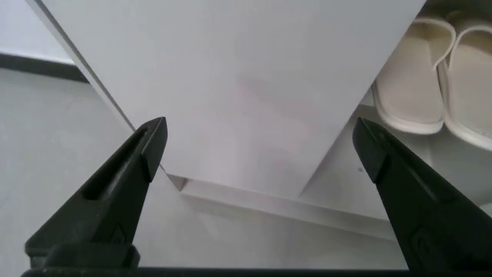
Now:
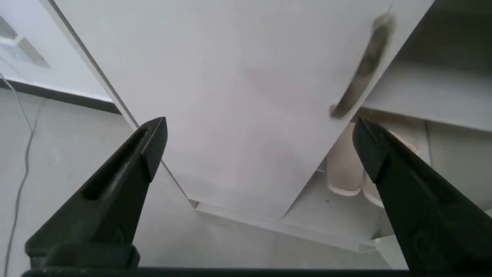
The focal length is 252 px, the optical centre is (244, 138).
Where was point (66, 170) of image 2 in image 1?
[17, 151]
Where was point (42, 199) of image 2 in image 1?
out of view
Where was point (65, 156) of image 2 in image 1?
[17, 134]
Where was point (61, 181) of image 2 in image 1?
[8, 164]
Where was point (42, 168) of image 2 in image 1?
out of view
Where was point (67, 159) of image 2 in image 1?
[19, 138]
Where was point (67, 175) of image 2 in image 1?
[17, 157]
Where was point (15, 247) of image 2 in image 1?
out of view
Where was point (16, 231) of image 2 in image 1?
out of view
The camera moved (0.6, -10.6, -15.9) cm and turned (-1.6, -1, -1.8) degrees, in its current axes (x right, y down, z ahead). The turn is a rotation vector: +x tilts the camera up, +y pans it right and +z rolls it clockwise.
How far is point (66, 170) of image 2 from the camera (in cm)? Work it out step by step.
Match in image 1: (17, 151)
Lens distortion: small
Corrected for the turn = (17, 151) rotated by (1.6, 1, 1.8) degrees = (25, 137)
Shift in x = 25 - 66 = -41 px
Pixels from centre = 25 - 244 = -219 px
Depth = (focal length * move right - pixels from centre * move ahead) / shift = (252 * 0.6 - (-219) * (-15.9)) / (-41) = (151.2 - 3482.1) / (-41) = -3330.9 / (-41) = 81.2 cm
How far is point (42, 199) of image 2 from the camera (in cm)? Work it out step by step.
Match in image 1: out of view, so can't triangulate
Depth ~ 76.4 cm
